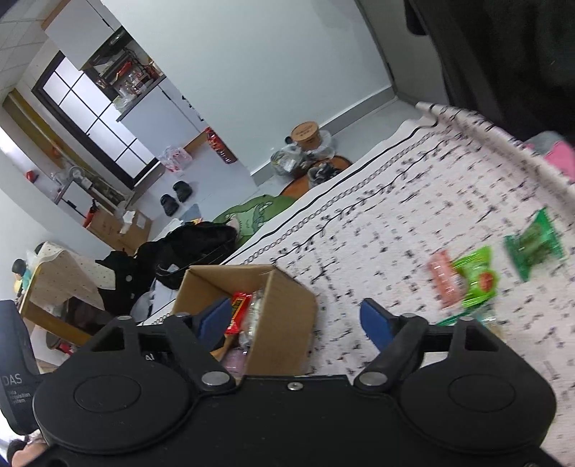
Query: What's the z-distance of the spot at (353, 197) from the camera? (Unit: centimetres)
Result: Roughly 36.8 cm.
Query: Estimate the camera's range to the spot at (269, 112). (Unit: centimetres)
Result: The camera is 117.5 cm from the spot at (269, 112).
Query: Distance, the spot at (408, 165) to the spot at (470, 98)? (Unit: centimetres)
Result: About 16.3 cm apart.
